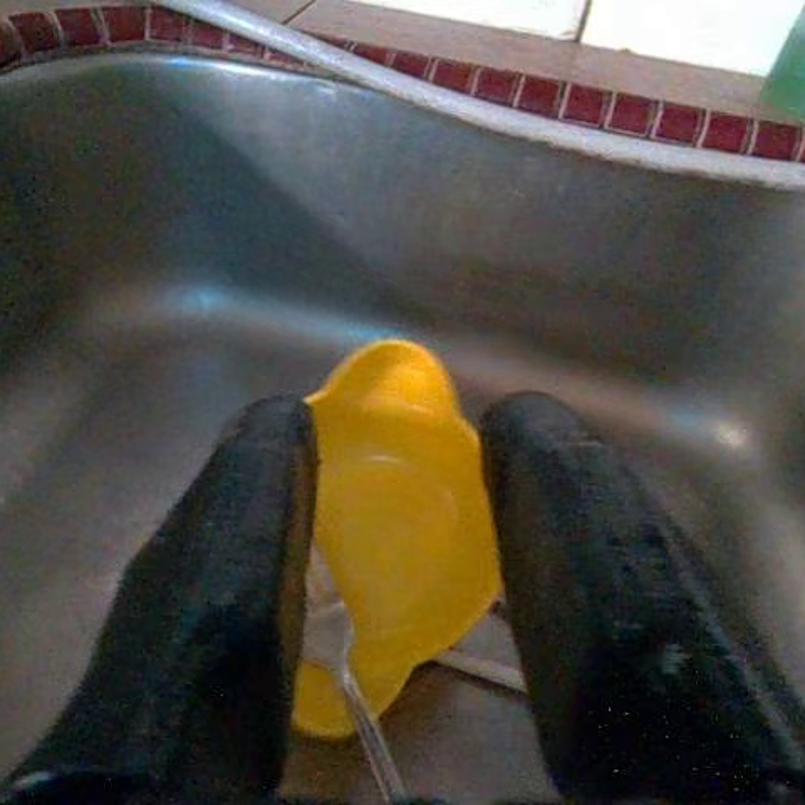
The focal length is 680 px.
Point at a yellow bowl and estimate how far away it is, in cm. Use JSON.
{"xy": [401, 515], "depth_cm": 24.4}
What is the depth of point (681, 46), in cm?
32.4
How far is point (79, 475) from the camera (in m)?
0.307
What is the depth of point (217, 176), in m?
0.319
